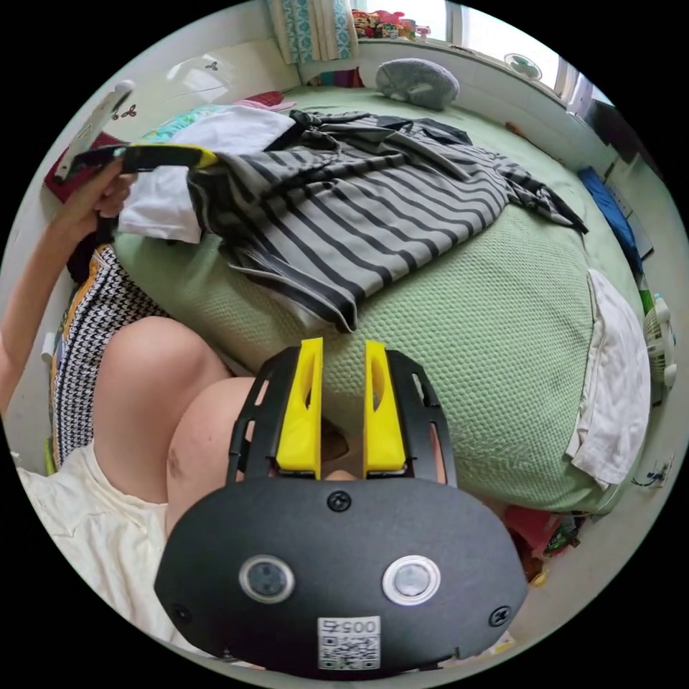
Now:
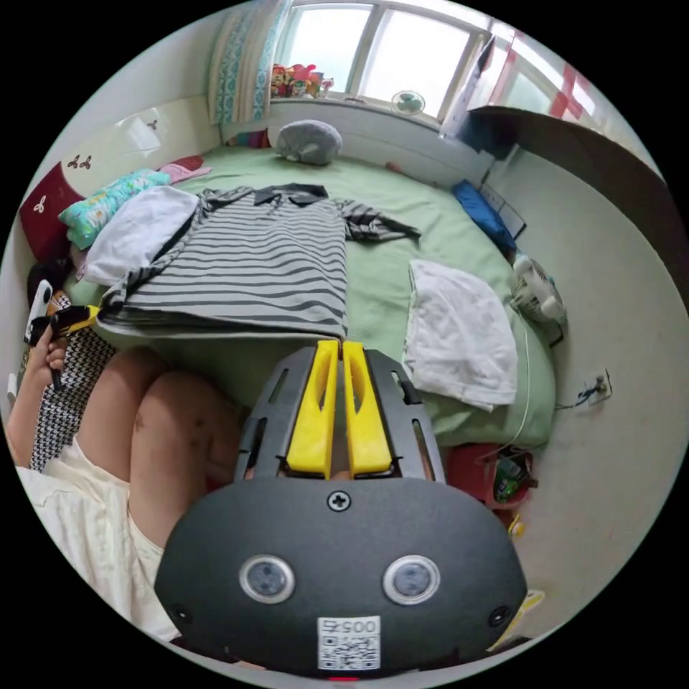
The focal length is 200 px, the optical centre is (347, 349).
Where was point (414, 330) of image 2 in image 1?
[594, 384]
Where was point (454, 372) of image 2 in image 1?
[607, 449]
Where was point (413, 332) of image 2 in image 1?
[593, 387]
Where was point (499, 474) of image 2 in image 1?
[558, 529]
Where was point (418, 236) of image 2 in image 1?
[584, 231]
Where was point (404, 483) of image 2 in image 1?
on the gripper
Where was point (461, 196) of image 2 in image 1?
[590, 185]
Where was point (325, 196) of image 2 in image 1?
[468, 141]
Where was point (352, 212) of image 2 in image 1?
[510, 169]
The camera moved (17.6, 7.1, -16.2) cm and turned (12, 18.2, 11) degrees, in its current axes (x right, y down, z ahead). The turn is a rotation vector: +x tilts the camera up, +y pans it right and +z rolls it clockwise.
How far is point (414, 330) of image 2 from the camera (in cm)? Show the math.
In image 1: (594, 384)
Lens distortion: too large to triangulate
Estimated depth ≈ 42.5 cm
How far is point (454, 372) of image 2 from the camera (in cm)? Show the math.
In image 1: (607, 449)
Lens distortion: too large to triangulate
Estimated depth ≈ 37.9 cm
